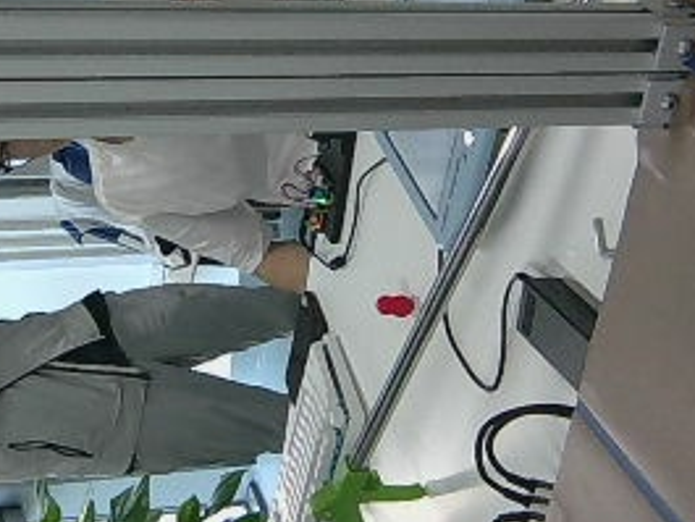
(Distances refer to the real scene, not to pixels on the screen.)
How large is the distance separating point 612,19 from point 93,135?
0.892ft

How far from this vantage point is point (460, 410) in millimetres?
1132

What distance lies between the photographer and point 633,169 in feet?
2.828

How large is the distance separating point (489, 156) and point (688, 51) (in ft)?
1.131

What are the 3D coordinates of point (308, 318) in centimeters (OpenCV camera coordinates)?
(-4.9, 7.0, 149.9)

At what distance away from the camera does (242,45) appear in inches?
22.58

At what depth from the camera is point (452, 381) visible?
3.738 feet

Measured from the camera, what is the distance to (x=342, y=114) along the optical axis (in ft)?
1.982

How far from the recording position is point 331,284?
4.707 ft

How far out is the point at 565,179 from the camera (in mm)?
940

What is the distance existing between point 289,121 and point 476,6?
112 millimetres

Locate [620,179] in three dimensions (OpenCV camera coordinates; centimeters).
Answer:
(18.9, -5.8, 87.5)

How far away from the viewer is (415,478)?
1.231 meters

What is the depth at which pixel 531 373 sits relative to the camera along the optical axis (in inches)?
39.45

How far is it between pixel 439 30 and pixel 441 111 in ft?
0.140

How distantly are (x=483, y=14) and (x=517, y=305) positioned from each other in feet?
1.460

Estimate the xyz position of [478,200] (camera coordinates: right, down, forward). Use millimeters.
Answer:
(100, -47, 958)
